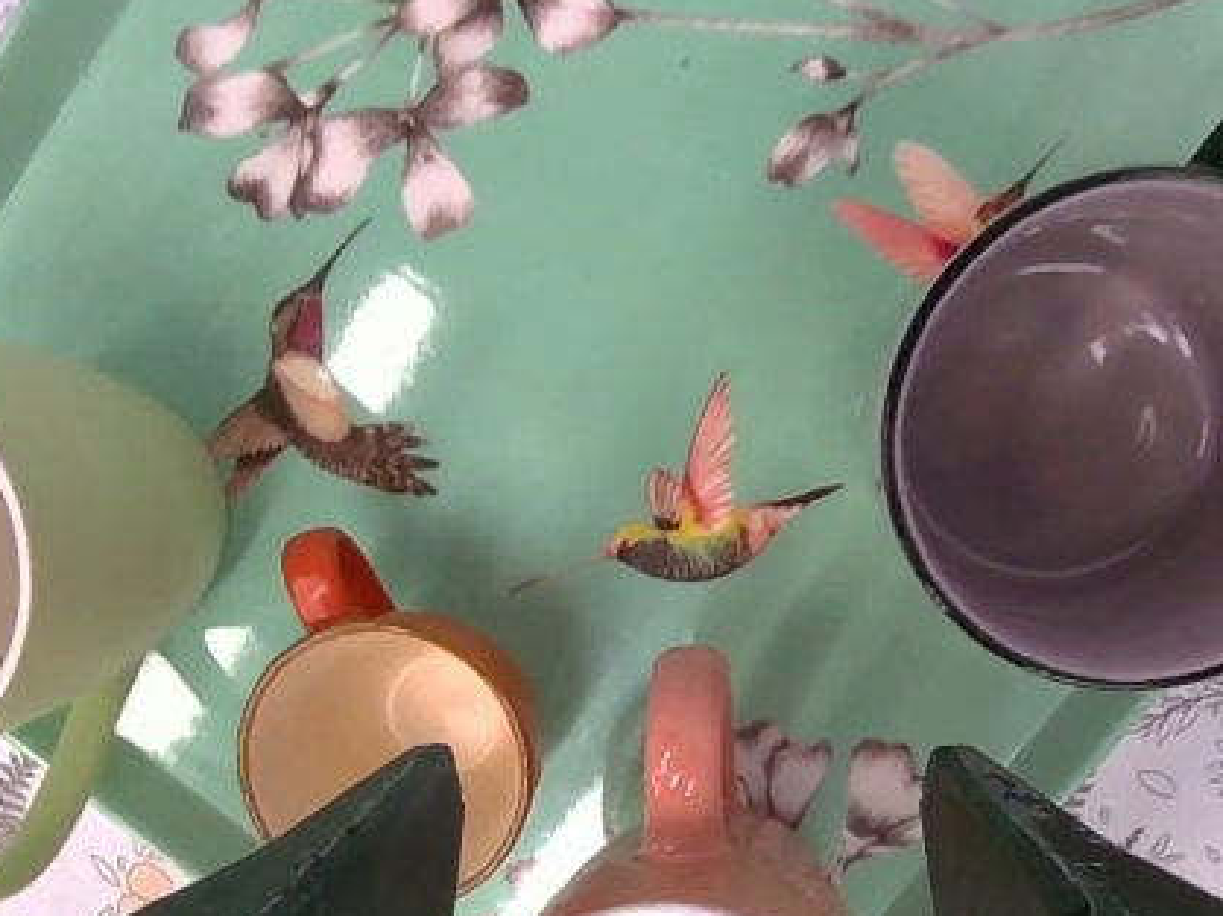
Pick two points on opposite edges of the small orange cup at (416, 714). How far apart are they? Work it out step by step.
True size ≈ 6.0 cm
Endpoints: (266, 674), (537, 747)
Size in pixels = √((537 − 266)² + (747 − 674)²) = 281 px
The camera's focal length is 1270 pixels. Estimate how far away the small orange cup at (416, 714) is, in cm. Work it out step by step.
Depth = focal length × true size ÷ size in pixels = 1270 × 6.0 ÷ 281 = 27.1 cm
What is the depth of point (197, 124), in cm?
30.7
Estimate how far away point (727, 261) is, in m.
0.301
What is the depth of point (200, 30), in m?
0.303
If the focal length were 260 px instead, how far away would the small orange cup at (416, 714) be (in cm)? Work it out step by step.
Depth = focal length × true size ÷ size in pixels = 260 × 6.0 ÷ 281 = 5.6 cm
